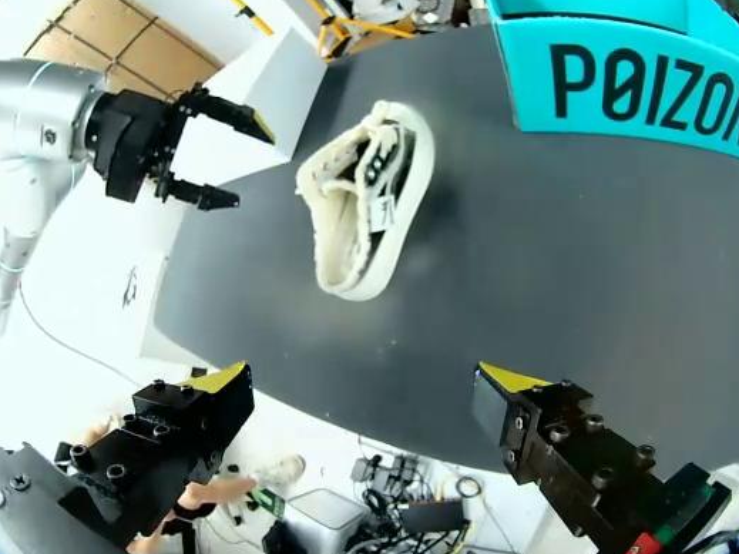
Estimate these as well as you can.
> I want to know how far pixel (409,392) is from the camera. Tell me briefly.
The depth is 0.286 m.
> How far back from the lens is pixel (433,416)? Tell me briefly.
Estimated at 0.267 m.
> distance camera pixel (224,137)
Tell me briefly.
0.437 m, roughly.
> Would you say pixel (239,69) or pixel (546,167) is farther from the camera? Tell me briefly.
Pixel (239,69).
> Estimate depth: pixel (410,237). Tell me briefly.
I'd say 0.337 m.
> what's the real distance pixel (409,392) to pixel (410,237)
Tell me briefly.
That's roughly 0.169 m.
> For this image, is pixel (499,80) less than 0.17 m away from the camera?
no
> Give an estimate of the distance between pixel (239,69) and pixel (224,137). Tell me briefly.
Straight line: 0.303 m.
